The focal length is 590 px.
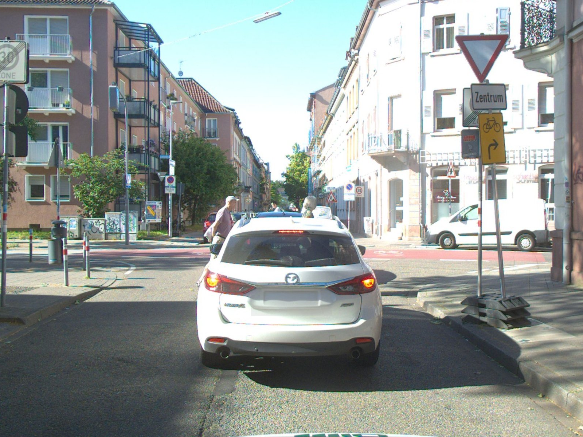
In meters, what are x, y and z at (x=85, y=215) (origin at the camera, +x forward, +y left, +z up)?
(30.86, 10.70, 0.17)

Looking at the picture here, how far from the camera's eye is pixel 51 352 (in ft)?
22.3

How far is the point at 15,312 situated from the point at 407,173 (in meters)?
23.2

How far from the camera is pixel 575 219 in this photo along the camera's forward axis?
10.3m

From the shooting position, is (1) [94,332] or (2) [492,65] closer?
(1) [94,332]

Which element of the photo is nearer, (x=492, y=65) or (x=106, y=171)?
(x=492, y=65)

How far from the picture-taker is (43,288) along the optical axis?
10967 mm

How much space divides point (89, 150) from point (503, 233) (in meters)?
22.4

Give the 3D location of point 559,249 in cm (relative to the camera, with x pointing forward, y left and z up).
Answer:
(1077, -498, -55)

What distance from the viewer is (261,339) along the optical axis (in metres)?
5.13

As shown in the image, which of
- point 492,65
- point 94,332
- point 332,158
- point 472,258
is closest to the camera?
point 94,332

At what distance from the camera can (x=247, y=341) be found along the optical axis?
5.10 m

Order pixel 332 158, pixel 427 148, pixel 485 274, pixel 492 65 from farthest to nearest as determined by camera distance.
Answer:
1. pixel 332 158
2. pixel 427 148
3. pixel 485 274
4. pixel 492 65

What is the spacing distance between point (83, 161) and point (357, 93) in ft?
67.5

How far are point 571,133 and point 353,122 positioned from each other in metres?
34.4

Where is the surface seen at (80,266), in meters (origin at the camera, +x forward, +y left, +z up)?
(15.27, 5.41, -1.18)

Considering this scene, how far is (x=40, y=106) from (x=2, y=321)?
1102 inches

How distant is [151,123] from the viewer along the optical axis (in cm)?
3552

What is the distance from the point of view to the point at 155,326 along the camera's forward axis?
8.10 metres

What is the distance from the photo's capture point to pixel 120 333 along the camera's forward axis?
7622 millimetres

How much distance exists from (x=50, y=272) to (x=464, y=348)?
1034cm

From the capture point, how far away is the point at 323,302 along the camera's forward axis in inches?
200

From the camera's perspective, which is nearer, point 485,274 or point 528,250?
point 485,274
